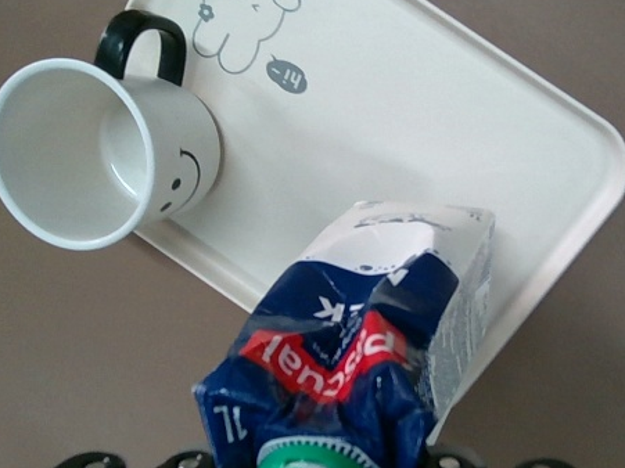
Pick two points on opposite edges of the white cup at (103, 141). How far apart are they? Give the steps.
Physical size ≈ 8.6 cm
Edge pixels: (65, 58), (141, 224)
Size in pixels = √((141 − 65)² + (224 − 58)²) = 183 px
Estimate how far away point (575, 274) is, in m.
0.32
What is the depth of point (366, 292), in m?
0.14
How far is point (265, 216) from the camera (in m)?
0.35
